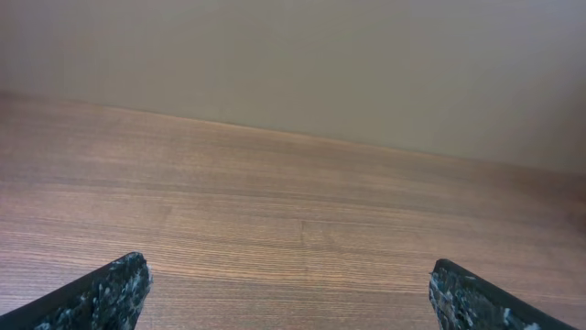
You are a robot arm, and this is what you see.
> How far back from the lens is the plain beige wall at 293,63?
563 millimeters or so.
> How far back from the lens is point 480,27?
554 millimeters or so.
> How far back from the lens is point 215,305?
266 millimeters or so.
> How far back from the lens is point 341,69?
575 millimeters or so.
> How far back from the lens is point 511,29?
561 millimeters or so.
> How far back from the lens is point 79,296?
66 millimeters or so.
